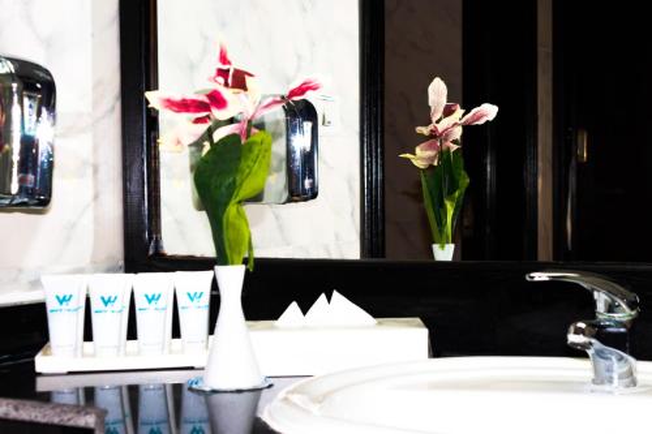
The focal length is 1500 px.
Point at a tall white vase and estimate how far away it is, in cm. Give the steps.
Position in the image: (231, 339)
Edges: (230, 266), (232, 390)
Size in the image = sqrt((232 - 230)^2 + (390 - 266)^2) = 124 px
Actual size: about 12.7 cm
Depth = focal length * actual size / size in the image = 1500 * 12.7 / 124 = 153.6 cm
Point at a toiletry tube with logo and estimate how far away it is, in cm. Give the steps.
Position in the image: (65, 313)
Edges: (64, 274), (67, 356)
Size in the image = sqrt((67 - 64)^2 + (356 - 274)^2) = 82 px
Actual size: about 9.1 cm
Depth = focal length * actual size / size in the image = 1500 * 9.1 / 82 = 166.5 cm
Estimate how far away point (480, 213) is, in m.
1.660
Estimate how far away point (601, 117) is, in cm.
156.7
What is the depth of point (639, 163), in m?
1.560
